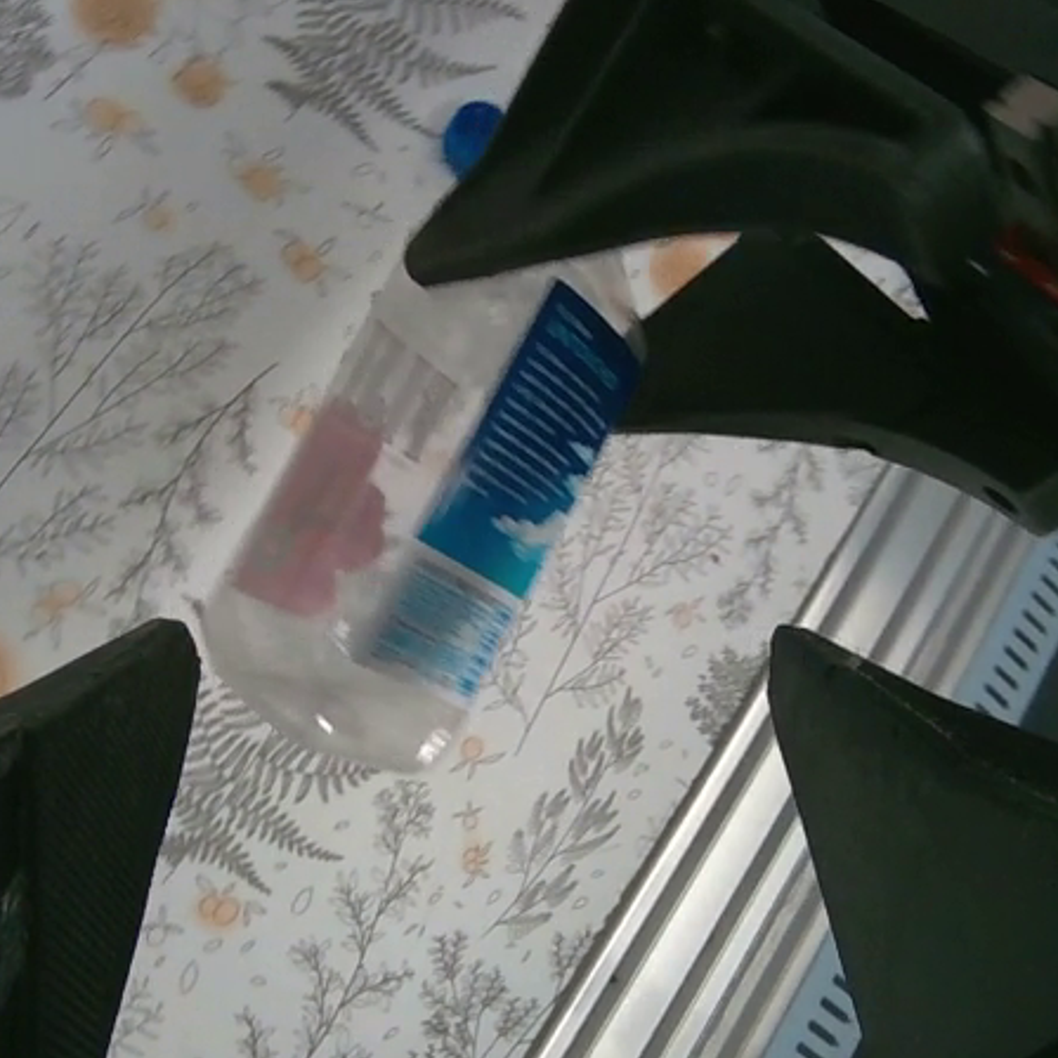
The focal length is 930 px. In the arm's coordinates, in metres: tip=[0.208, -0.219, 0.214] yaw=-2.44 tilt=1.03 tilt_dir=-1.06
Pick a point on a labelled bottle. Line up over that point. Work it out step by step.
Labelled bottle: at (362, 612)
Spot straight below the gripper: (417, 643)
Gap right in the image ≈ -0.012 m
Gap up in the image ≈ 0.006 m
Image right, in the arm's axes = (cos(yaw), sin(yaw)) = (cos(-2.44), sin(-2.44)) = (-0.764, -0.645)
Image up, in the arm's axes = (-sin(yaw), cos(yaw)) = (0.645, -0.764)
Move = gap right * image right + gap up * image up = -0.012 * (-0.764, -0.645) + 0.006 * (0.645, -0.764) = (0.013, 0.003) m
Target = tip + move = (0.208, -0.219) + (0.013, 0.003) = (0.221, -0.216) m
Length of the move = sqrt(0.013^2 + 0.003^2) = 0.013 m
Already lined up (within 0.02 m)? 0.013 < 0.02, so yes
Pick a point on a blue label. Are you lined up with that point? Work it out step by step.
Blue label: at (497, 518)
Spot straight below the gripper: (417, 643)
Gap right in the image ≈ 0.016 m
Gap up in the image ≈ 0.025 m
Image right, in the arm's axes = (cos(yaw), sin(yaw)) = (cos(-2.44), sin(-2.44)) = (-0.764, -0.645)
Image up, in the arm's axes = (-sin(yaw), cos(yaw)) = (0.645, -0.764)
Move = gap right * image right + gap up * image up = 0.016 * (-0.764, -0.645) + 0.025 * (0.645, -0.764) = (0.004, -0.029) m
Target = tip + move = (0.208, -0.219) + (0.004, -0.029) = (0.212, -0.248) m
Length of the move = sqrt(0.004^2 + (-0.029)^2) = 0.029 m
Lined up (within 0.02 m)? 0.029 >= 0.02, so no
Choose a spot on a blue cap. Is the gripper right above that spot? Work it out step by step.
Blue cap: at (461, 133)
Spot straight below the gripper: (417, 643)
Gap right in the image ≈ 0.052 m
Gap up in the image ≈ 0.204 m
Image right, in the arm's axes = (cos(yaw), sin(yaw)) = (cos(-2.44), sin(-2.44)) = (-0.764, -0.645)
Image up, in the arm's axes = (-sin(yaw), cos(yaw)) = (0.645, -0.764)
Move = gap right * image right + gap up * image up = 0.052 * (-0.764, -0.645) + 0.204 * (0.645, -0.764) = (0.092, -0.189) m
Target = tip + move = (0.208, -0.219) + (0.092, -0.189) = (0.300, -0.408) m
Length of the move = sqrt(0.092^2 + (-0.189)^2) = 0.210 m
Lined up (within 0.02 m)? 0.210 >= 0.02, so no
